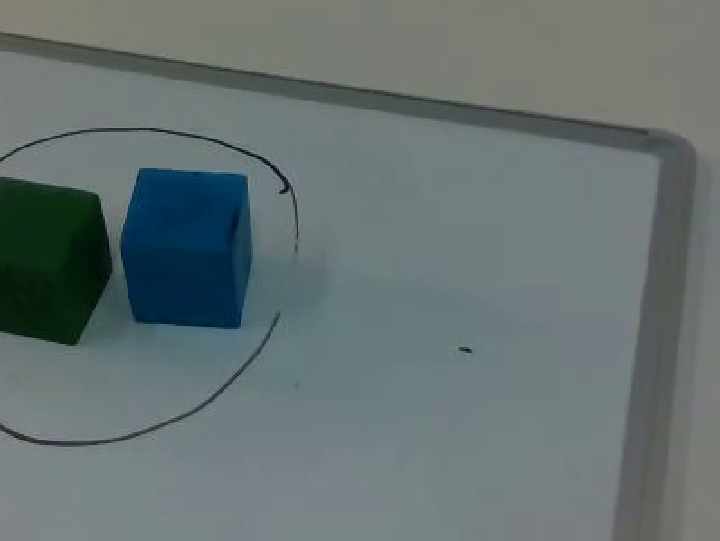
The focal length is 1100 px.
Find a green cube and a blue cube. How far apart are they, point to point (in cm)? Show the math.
Green cube: at (33, 257), depth ≈ 45.8 cm
Blue cube: at (185, 241), depth ≈ 45.4 cm
Difference across the image ≈ 6.4 cm
Depth difference = 45.8 - 45.4 = 0.4 cm
Straight-line distance = √(difference across the image² + depth difference²) = √(6.4² + 0.4²) = 6.4 cm
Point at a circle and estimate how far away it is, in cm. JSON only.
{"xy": [132, 377], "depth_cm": 47.7}
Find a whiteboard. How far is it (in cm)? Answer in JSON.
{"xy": [395, 471], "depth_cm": 44.0}
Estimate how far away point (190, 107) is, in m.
0.600
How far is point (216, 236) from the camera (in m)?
0.455
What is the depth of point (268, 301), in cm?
50.3
